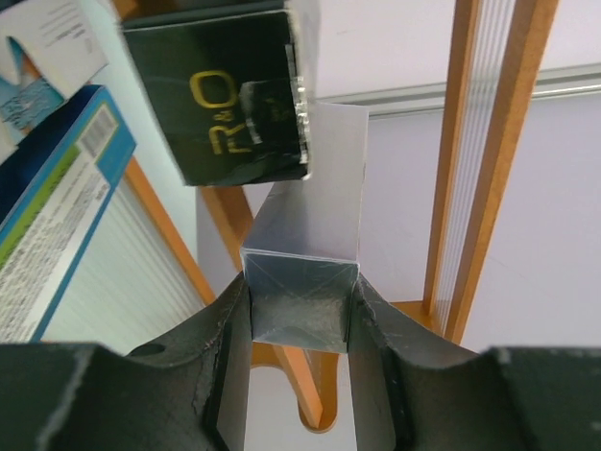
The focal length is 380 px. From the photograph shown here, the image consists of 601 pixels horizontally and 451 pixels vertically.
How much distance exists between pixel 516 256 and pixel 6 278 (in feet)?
1.765

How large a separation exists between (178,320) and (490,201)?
1.084ft

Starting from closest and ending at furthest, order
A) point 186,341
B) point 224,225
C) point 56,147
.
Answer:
point 186,341 < point 224,225 < point 56,147

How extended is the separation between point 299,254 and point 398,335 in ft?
0.147

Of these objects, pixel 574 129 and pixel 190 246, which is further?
pixel 574 129

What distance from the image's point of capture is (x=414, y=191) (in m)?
0.528

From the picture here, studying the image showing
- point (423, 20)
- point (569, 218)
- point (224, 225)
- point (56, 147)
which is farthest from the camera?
point (569, 218)

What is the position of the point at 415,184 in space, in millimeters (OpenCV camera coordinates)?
(162, -58, 529)

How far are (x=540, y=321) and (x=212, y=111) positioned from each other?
1.745 feet

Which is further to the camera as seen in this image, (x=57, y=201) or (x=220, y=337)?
(x=57, y=201)

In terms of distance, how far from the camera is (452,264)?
1.042ft

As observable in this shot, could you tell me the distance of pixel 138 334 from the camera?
335 millimetres

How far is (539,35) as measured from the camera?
15.0cm

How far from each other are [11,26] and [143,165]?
195 millimetres

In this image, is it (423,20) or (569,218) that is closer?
(423,20)

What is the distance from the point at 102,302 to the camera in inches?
11.47

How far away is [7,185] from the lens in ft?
0.571

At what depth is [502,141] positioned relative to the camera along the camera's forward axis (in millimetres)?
180

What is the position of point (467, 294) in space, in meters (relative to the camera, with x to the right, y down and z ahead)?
(0.121, 0.050, 0.269)

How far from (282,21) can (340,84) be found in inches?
17.72

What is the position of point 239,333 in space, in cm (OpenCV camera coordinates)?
(-1.5, 2.6, 9.0)

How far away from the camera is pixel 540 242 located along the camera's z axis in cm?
49.7

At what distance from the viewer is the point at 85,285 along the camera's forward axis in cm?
27.5
